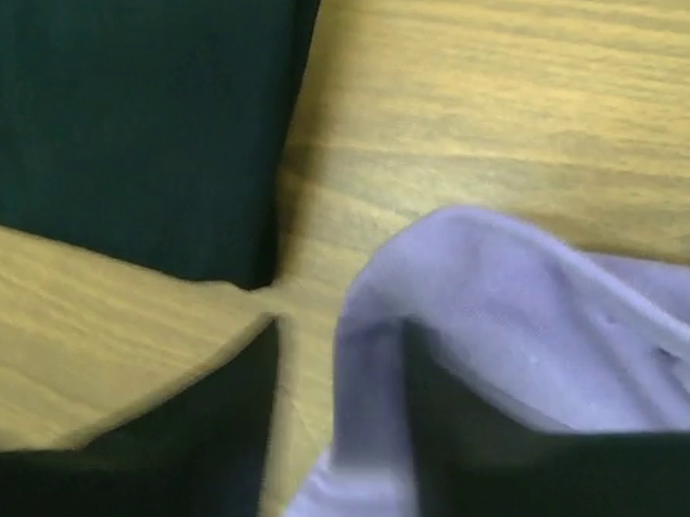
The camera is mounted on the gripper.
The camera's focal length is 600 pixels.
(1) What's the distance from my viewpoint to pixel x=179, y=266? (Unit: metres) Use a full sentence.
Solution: Pixel x=179, y=266 sits 0.191 metres from the camera.
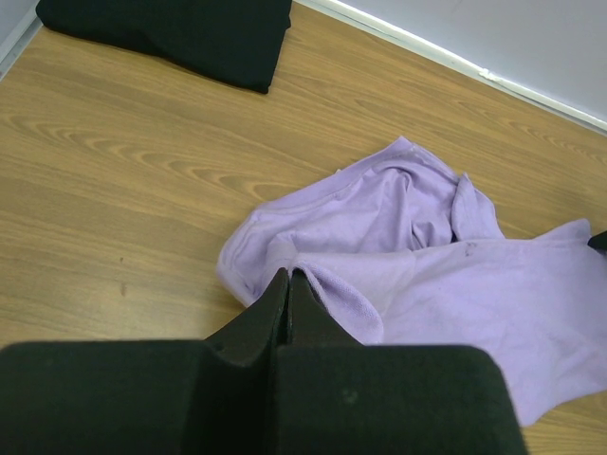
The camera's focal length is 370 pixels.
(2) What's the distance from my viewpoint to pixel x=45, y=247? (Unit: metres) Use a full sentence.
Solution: Pixel x=45, y=247 sits 0.305 metres from the camera.
